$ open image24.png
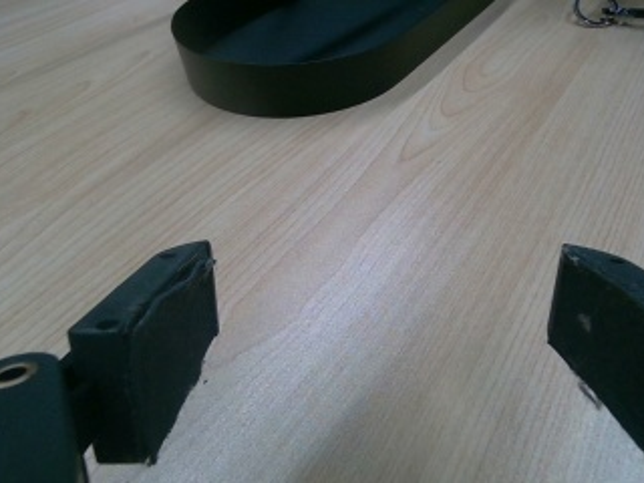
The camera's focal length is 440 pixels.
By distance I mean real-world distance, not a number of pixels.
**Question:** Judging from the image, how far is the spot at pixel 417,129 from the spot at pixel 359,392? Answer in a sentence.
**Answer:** The distance of the spot at pixel 417,129 from the spot at pixel 359,392 is about 5.7 inches.

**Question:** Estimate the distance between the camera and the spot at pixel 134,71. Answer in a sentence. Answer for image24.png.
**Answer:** Along the camera's viewing axis, the spot at pixel 134,71 is 11.8 inches out.

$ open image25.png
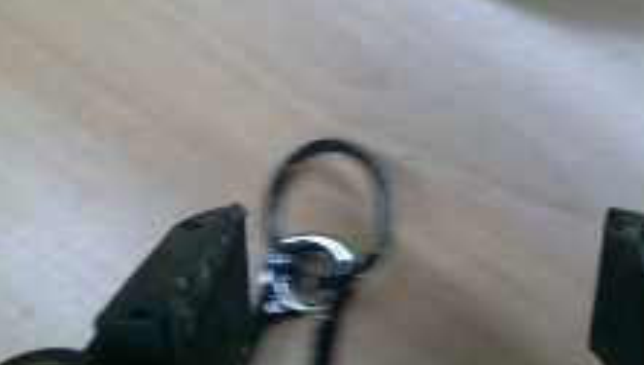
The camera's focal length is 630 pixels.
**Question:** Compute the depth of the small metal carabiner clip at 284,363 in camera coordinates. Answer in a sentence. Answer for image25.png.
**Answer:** Relative to the camera, the small metal carabiner clip at 284,363 sits at a depth of 5.1 inches.

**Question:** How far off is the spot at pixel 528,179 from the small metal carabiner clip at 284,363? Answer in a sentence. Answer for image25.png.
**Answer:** The distance from the small metal carabiner clip at 284,363 to the spot at pixel 528,179 is 2.5 inches.

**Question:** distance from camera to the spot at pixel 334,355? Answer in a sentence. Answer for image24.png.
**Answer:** The distance between the lens and the spot at pixel 334,355 is 5.6 inches.

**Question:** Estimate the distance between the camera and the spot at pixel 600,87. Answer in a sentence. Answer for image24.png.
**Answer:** The spot at pixel 600,87 lies at roughly 9.4 inches from the camera.

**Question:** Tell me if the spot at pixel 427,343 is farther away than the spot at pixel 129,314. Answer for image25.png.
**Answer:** yes

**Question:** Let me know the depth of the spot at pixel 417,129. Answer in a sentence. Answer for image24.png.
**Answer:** Looking through the camera, the spot at pixel 417,129 is about 8.9 inches away.

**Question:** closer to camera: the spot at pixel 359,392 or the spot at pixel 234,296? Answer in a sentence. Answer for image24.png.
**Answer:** Between the spot at pixel 359,392 and the spot at pixel 234,296, the lens is nearest to the spot at pixel 359,392.

